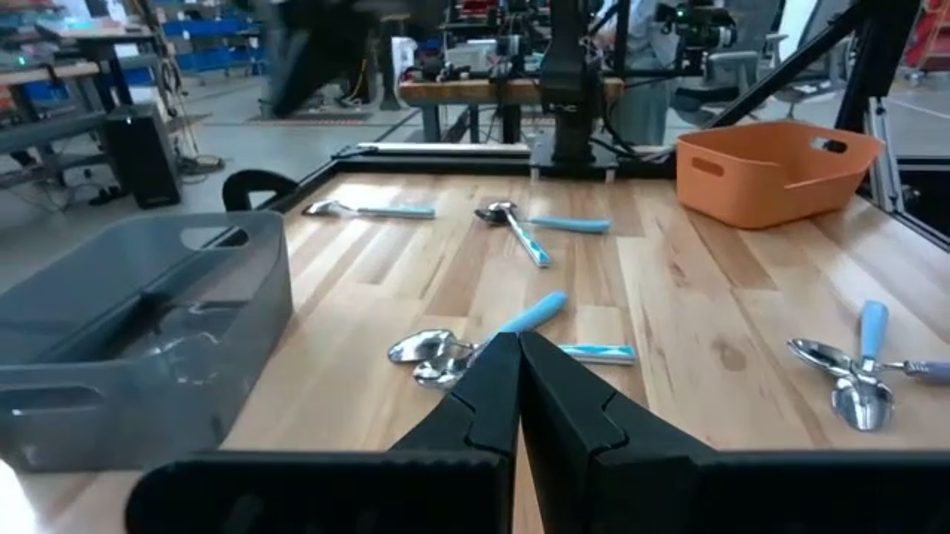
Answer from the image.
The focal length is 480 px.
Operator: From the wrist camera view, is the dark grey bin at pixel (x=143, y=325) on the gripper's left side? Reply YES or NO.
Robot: YES.
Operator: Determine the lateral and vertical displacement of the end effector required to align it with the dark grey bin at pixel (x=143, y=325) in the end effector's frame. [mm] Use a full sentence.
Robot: In the gripper's own frame, pointing the fingers straight at the dark grey bin at pixel (x=143, y=325) calls for a shift of 289 mm left and 122 mm down.
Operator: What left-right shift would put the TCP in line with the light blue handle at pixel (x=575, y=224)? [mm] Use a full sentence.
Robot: In the left-right direction, the light blue handle at pixel (x=575, y=224) is displaced from the claw by 96 mm right.
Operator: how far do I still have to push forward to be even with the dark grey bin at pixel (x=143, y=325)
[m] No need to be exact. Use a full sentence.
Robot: Ignoring sideways offset, the dark grey bin at pixel (x=143, y=325) is ahead of the fingertips along the gripper's pointing direction by 0.26 m.
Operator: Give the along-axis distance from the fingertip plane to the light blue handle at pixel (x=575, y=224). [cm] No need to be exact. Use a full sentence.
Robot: Only counting the approach direction, the light blue handle at pixel (x=575, y=224) is forward of the fingertip plane by 43 cm.
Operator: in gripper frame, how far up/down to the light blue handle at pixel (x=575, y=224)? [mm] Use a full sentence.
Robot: The up/down move of the end effector in its own frame that lines it up with the light blue handle at pixel (x=575, y=224) is 79 mm down.
